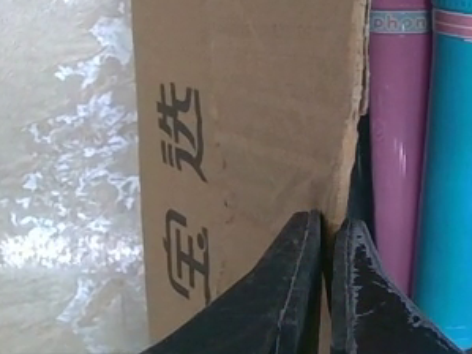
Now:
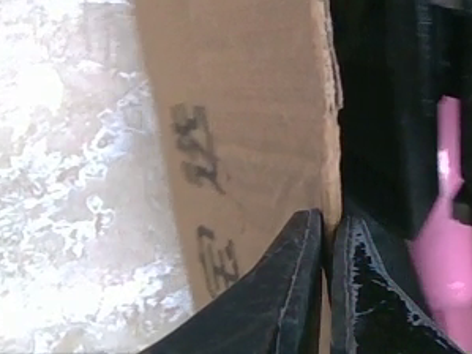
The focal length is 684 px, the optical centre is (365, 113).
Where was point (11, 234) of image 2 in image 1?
[69, 180]
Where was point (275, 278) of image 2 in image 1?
on the gripper
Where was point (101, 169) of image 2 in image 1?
hidden
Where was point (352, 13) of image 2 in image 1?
moved
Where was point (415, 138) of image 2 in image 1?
moved
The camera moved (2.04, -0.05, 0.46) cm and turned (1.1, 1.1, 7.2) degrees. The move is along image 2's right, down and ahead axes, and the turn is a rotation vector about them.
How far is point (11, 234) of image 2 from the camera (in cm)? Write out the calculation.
In image 1: (69, 180)
Lens distortion: small
Corrected for the turn = (69, 180) rotated by (-1.1, -1.1, -7.2) degrees = (64, 232)
Disparity in x = 64 - 11 = 53 px
Pixels from centre = 64 - 365 = -301 px
Depth = (focal length · move right - pixels from centre · move ahead) / disparity = (684 · 2.04 - (-301) · 0.46) / 53 = (1395.36 - (-138.46)) / 53 = 1533.82 / 53 = 28.9 cm
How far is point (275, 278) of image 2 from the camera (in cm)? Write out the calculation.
In image 1: it moves with the camera, so can't triangulate
Depth by eye ≈ 10.1 cm
